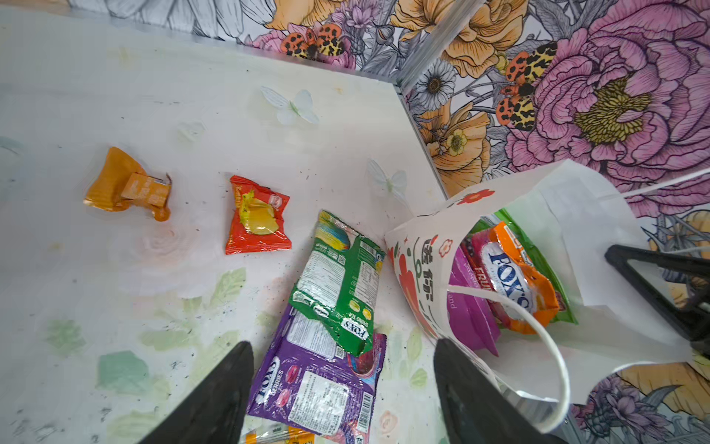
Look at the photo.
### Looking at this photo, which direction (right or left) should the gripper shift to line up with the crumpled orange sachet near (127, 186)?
left

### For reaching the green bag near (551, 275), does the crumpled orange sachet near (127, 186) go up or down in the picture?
down

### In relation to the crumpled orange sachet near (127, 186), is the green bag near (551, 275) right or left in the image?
right

